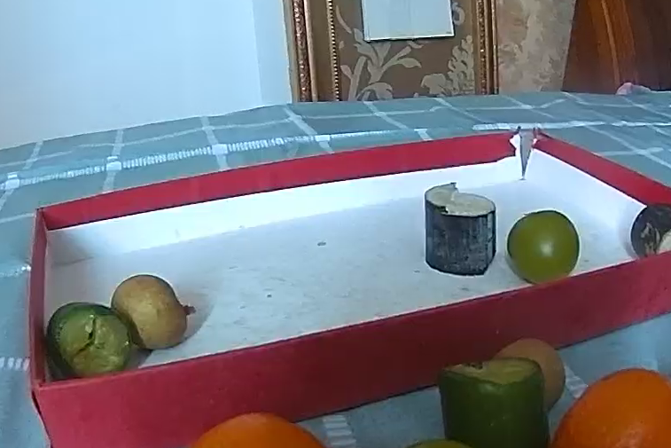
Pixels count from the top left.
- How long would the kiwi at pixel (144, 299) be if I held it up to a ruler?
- 0.032 m
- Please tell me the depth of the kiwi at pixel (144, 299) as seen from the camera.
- 0.247 m
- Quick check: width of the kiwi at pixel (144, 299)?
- 0.022 m
